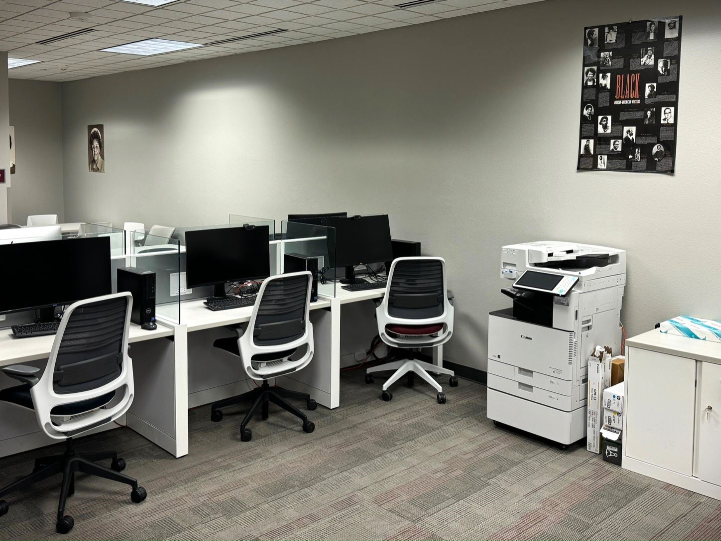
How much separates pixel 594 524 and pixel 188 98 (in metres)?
6.05

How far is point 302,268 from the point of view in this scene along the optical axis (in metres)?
4.14

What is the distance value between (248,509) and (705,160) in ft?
9.92

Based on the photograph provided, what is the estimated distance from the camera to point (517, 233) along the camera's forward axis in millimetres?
4617

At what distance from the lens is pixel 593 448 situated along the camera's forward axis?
3730 mm

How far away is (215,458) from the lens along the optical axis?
11.6 feet

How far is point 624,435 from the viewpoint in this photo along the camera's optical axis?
3.52 metres

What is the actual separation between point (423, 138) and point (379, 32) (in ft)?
3.20

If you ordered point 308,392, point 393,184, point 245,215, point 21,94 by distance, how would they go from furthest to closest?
1. point 21,94
2. point 245,215
3. point 393,184
4. point 308,392

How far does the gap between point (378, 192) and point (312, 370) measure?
1.75 m

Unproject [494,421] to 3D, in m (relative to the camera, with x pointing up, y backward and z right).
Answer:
(-0.92, -4.08, 0.81)

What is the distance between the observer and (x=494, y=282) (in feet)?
15.7

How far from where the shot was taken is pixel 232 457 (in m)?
3.56

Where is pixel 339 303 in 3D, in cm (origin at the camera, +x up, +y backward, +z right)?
(-21, -428, -13)

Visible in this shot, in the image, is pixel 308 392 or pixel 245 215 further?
pixel 245 215

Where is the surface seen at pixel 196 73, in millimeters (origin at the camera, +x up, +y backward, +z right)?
(2116, -7150, -1761)

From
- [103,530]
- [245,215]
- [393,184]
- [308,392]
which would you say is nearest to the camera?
[103,530]

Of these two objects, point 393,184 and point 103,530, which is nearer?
point 103,530

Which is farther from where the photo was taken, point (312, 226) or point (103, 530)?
point (312, 226)

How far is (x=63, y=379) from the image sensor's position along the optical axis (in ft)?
9.04

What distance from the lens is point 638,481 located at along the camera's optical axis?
341cm

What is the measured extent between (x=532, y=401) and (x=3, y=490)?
107 inches

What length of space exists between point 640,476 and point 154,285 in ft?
8.80
